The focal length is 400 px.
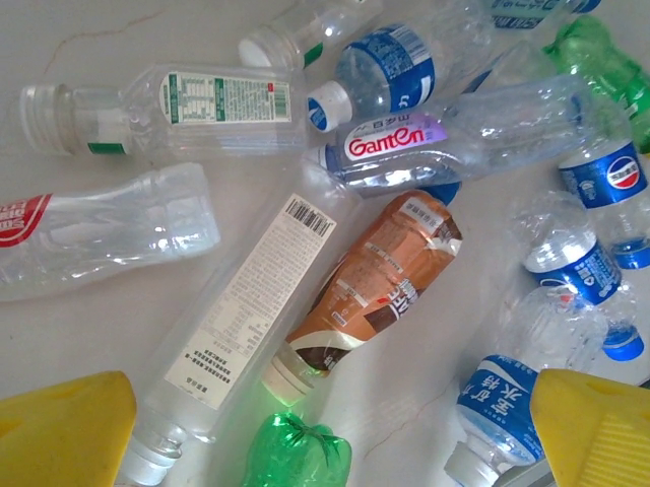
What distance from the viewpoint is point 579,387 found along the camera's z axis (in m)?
0.079

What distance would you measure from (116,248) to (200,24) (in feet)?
0.623

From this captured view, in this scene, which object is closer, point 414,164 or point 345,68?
point 414,164

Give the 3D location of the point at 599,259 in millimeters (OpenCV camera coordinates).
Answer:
(211, 12, 305)

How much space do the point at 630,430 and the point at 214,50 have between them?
0.323 meters

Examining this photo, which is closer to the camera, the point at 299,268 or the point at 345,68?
the point at 299,268

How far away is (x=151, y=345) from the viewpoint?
25.6 centimetres

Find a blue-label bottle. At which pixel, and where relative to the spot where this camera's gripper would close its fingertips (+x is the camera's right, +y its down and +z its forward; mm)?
(614, 172), offset (241, -94, 237)

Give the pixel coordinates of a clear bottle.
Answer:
[391,142]

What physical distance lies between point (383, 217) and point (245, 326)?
11.6 cm

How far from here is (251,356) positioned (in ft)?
0.722

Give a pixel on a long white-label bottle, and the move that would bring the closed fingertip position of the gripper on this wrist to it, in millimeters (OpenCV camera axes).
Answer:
(245, 305), offset (-46, 0, 128)

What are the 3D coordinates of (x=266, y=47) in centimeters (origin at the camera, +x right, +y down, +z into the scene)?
(-3.9, -13.1, 26.5)

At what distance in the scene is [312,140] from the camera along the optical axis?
1.010 feet

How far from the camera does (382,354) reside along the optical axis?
0.302 m

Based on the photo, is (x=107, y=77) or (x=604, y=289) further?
(x=604, y=289)

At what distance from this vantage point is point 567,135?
243 mm

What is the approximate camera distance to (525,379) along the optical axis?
0.888 feet

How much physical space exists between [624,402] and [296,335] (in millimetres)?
203

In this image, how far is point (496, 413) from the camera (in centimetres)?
26.4
